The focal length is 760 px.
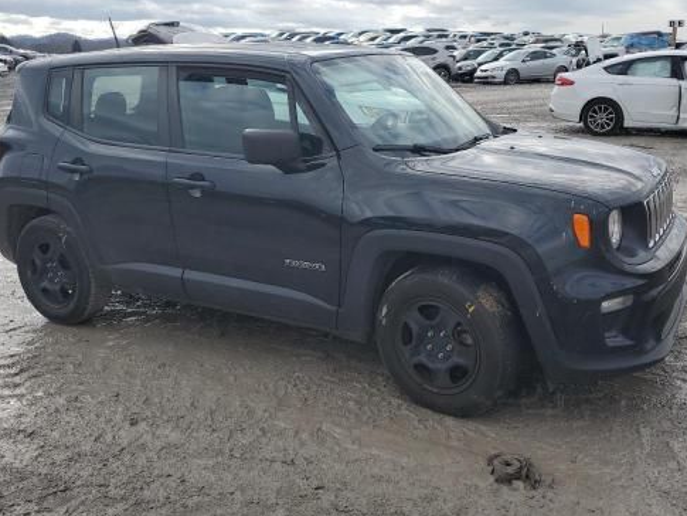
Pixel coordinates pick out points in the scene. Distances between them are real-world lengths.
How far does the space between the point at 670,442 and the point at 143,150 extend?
10.6 feet

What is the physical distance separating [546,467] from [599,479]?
9.1 inches

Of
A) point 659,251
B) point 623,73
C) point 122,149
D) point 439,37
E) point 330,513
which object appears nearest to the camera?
point 330,513

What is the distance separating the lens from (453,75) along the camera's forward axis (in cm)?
3129

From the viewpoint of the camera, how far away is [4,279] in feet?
20.4

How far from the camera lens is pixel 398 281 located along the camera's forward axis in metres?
3.66

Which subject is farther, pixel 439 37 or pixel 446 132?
pixel 439 37

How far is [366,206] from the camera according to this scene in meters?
3.68

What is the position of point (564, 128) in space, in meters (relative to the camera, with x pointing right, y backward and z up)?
(4.31, -14.55, 2.53)

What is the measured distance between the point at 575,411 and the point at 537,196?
3.78 feet

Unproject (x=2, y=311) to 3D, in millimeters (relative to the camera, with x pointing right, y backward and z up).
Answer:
(-2409, -5520, -373)

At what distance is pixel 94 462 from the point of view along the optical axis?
3476 millimetres

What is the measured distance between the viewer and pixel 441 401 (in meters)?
3.69

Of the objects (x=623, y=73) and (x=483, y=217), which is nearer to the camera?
(x=483, y=217)

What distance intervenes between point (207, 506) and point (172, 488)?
0.22 meters

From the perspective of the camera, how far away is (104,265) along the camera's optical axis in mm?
4752

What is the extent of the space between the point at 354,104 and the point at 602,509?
2.30m

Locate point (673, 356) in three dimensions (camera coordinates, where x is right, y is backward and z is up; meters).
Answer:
(1.91, -4.31, -0.57)

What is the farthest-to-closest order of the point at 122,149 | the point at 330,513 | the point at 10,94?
the point at 10,94
the point at 122,149
the point at 330,513

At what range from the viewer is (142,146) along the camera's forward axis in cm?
451

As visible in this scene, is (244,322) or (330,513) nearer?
(330,513)

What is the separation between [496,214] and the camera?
3359mm

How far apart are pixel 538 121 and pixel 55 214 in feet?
41.3
